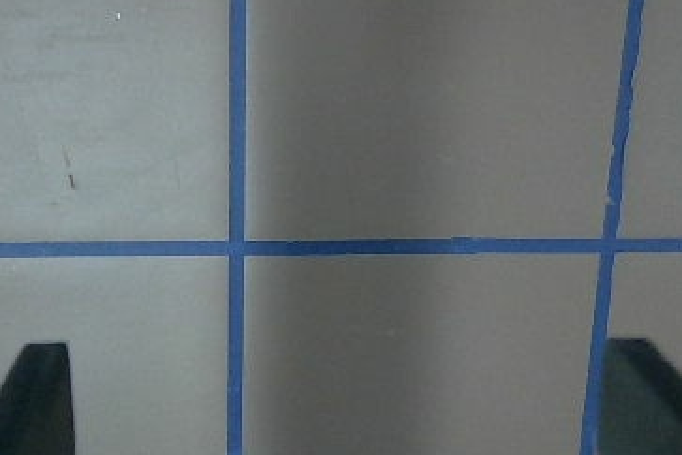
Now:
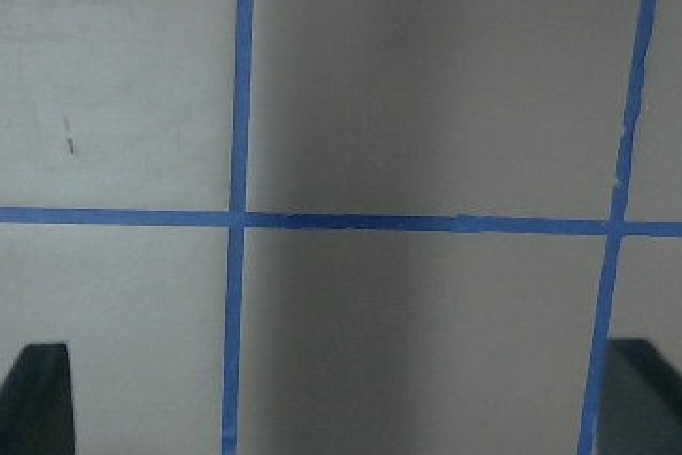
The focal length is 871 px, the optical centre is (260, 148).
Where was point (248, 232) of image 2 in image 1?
[248, 259]
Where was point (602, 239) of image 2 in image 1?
[596, 257]
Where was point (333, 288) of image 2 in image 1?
[333, 313]
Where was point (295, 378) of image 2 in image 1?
[299, 402]
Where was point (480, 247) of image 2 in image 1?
[475, 268]
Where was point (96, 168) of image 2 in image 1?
[98, 202]
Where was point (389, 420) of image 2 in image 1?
[392, 440]
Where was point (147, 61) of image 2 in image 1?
[144, 96]
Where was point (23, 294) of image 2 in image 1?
[29, 327]
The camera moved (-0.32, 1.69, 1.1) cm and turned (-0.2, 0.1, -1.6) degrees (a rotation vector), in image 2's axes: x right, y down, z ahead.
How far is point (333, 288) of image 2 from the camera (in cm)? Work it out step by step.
Match in image 1: (333, 313)
Lens distortion: small
With the camera's turn undone = (333, 313) rotated by (0.2, -0.1, 1.6) degrees = (327, 312)
Disparity in y = 312 − 288 = 24 px
Pixels from centre = 312 − 148 = 164 px
Depth = (focal length × move down − pixels from centre × move ahead) / disparity = (871 × 1.69 − 164 × 1.1) / 24 = (1471.99 − 180.4) / 24 = 1291.59 / 24 = 53.8 cm
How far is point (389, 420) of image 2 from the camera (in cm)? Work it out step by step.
Match in image 1: (392, 440)
Lens distortion: small
With the camera's turn undone = (392, 440) rotated by (0.2, -0.1, 1.6) degrees = (382, 440)
Disparity in y = 440 − 420 = 20 px
Pixels from centre = 440 − 148 = 292 px
Depth = (focal length × move down − pixels from centre × move ahead) / disparity = (871 × 1.69 − 292 × 1.1) / 20 = (1471.99 − 321.2) / 20 = 1150.79 / 20 = 57.5 cm
